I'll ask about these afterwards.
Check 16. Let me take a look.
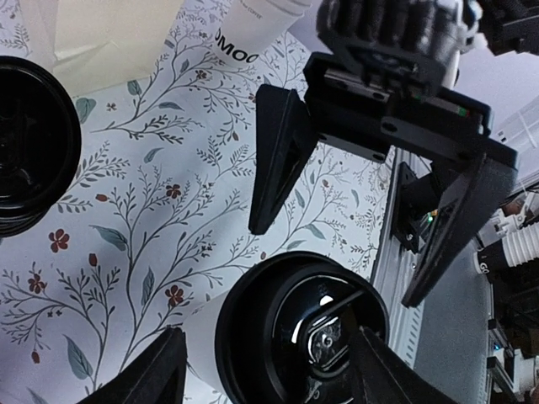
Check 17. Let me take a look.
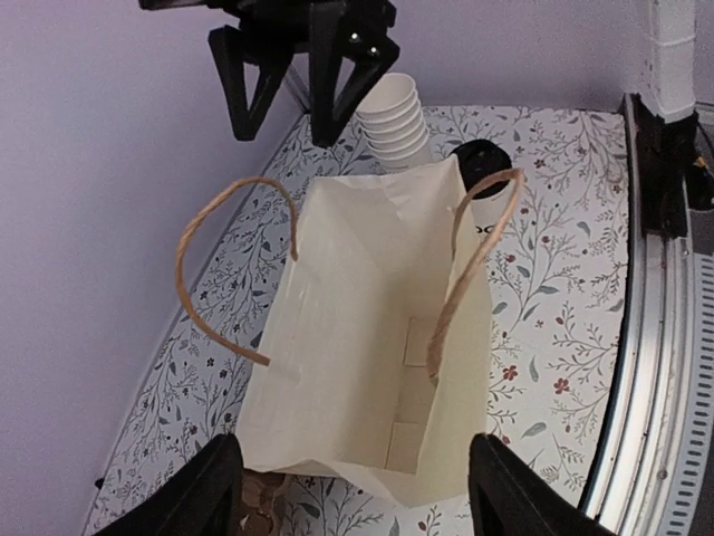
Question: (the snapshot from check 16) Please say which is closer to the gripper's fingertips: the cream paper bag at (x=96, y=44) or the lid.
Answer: The lid

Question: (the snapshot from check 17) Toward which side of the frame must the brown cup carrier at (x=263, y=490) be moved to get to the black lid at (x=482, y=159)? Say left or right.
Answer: Right

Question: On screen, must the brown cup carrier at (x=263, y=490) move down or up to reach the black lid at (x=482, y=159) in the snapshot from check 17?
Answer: Up

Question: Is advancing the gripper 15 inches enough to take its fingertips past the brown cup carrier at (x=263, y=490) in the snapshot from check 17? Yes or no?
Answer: Yes

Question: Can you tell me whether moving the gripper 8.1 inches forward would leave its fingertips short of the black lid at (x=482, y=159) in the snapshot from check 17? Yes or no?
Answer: Yes

